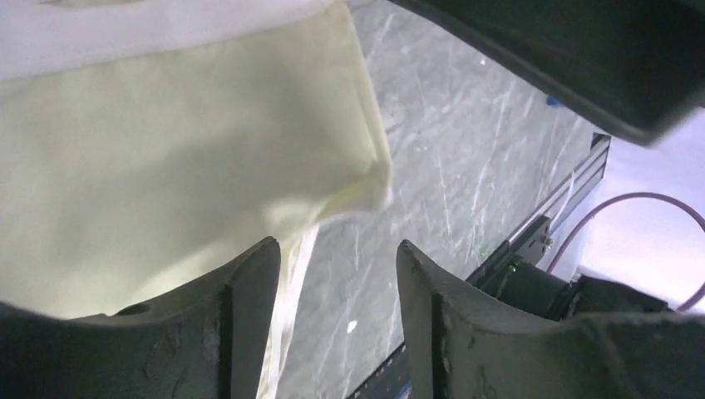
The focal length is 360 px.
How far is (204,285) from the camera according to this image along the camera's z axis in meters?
0.093

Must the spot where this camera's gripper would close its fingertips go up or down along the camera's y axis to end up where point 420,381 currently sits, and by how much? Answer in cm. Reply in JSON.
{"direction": "down", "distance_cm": 3.3}

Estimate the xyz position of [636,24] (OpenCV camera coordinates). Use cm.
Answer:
(5.3, -3.3, 6.6)

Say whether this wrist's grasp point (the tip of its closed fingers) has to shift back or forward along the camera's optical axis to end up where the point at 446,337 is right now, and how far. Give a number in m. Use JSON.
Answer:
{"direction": "back", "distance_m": 0.076}

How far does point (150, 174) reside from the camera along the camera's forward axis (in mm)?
138

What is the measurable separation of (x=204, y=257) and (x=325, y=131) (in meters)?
0.080

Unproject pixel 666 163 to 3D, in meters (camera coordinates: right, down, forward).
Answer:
(0.434, -0.053, 0.489)

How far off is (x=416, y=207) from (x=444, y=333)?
0.655ft

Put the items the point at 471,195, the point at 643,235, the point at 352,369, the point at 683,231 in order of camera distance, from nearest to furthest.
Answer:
the point at 352,369 → the point at 471,195 → the point at 683,231 → the point at 643,235

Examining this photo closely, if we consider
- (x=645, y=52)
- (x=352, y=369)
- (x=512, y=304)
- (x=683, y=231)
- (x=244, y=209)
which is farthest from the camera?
(x=683, y=231)

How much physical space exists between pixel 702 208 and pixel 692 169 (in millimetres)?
57

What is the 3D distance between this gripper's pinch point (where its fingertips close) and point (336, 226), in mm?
73

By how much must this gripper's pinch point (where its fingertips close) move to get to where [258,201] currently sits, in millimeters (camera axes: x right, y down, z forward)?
(-36, -18, 14)

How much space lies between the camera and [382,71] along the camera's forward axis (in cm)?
20.3

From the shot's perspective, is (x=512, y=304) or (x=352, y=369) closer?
(x=352, y=369)

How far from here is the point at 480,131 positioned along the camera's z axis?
29.1 centimetres

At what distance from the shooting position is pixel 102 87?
123 millimetres

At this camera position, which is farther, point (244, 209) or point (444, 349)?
point (244, 209)

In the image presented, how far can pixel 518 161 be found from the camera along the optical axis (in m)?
0.356

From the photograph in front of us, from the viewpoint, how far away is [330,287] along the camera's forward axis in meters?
0.238

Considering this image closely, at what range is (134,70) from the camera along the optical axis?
0.418 feet

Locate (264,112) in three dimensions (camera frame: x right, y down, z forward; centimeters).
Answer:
(-3.8, -3.9, 15.8)

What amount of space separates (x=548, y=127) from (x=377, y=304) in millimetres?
263

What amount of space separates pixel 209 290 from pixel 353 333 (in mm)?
204

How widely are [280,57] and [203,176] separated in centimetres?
6.1

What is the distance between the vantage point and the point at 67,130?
0.396 feet

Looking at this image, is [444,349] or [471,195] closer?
[444,349]
